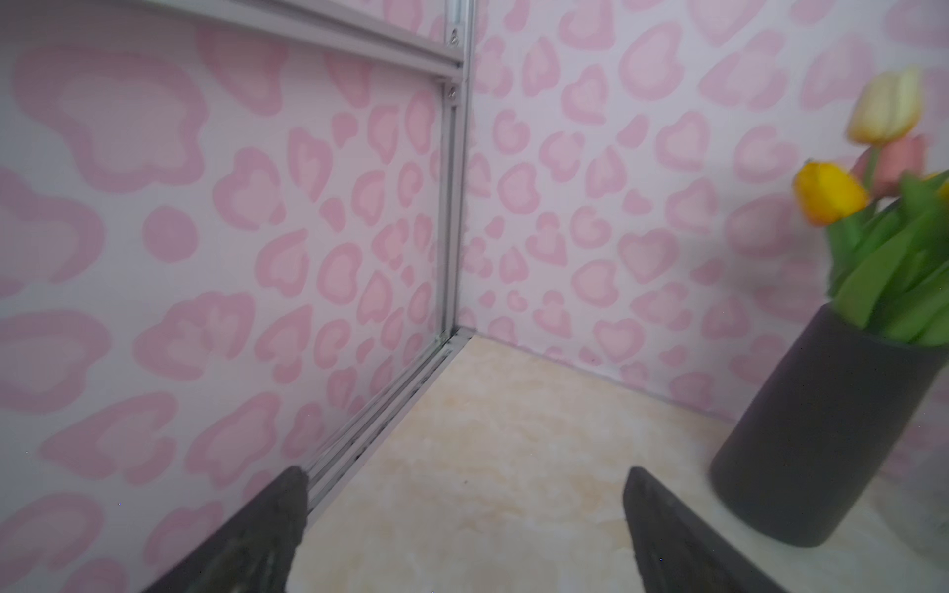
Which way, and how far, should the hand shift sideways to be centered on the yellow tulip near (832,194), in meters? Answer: 0.266 m to the right
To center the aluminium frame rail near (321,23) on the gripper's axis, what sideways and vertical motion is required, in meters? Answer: 0.107 m to the left / 0.151 m up
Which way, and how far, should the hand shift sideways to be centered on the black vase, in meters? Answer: 0.308 m to the right
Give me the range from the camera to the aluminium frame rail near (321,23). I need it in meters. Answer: 0.264 m
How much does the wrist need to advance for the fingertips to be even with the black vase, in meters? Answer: 0.140 m
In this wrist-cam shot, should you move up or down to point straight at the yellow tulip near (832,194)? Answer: up
